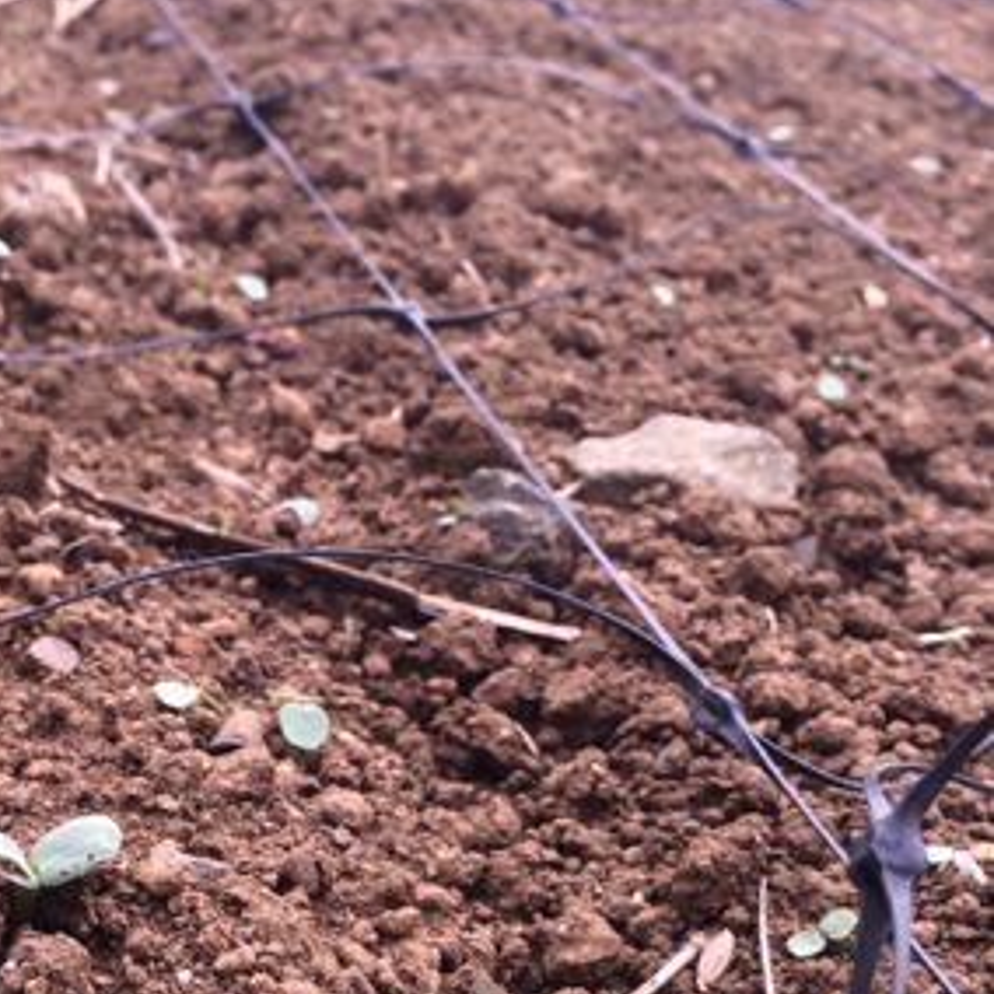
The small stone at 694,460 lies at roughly 610 mm from the camera.
